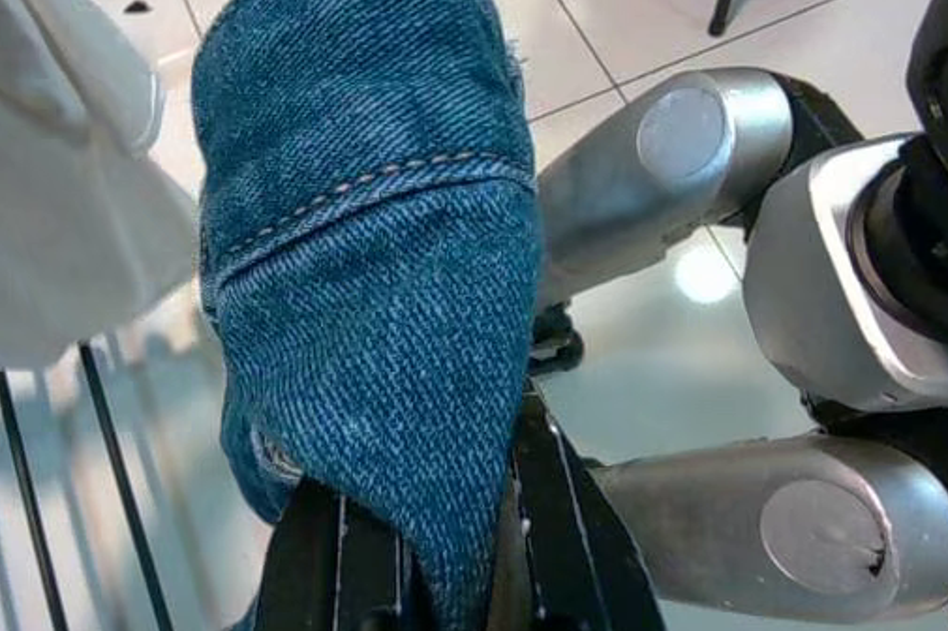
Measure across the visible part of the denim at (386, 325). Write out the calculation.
Real size ≈ 3.7 cm
Opposite edges: (220, 334), (529, 319)
Size in the image = sqrt((529 - 220)^2 + (334 - 319)^2) = 309 px
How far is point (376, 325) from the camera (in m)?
0.080
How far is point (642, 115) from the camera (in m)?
0.424
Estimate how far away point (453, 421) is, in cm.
7.6
